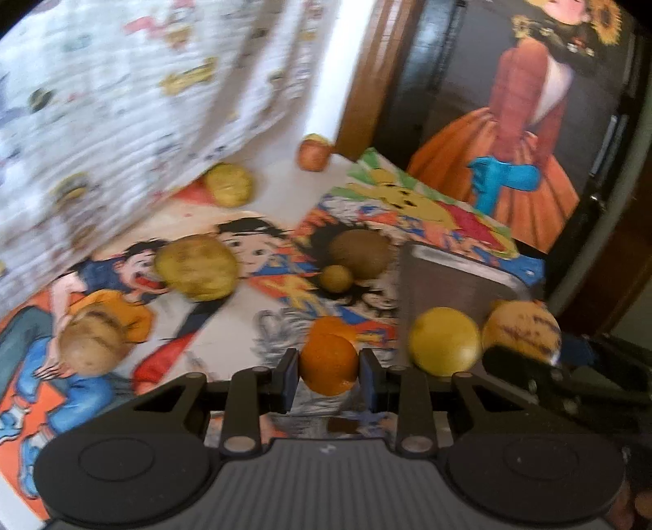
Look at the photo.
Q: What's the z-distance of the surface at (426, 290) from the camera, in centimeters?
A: approximately 33.1 cm
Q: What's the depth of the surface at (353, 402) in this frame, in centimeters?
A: approximately 19.8 cm
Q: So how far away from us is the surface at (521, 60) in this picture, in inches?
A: approximately 21.3 in
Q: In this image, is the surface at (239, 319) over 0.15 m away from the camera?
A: yep
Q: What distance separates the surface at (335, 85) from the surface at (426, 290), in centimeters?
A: approximately 48.5 cm
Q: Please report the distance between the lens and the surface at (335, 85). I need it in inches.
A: approximately 21.3 in
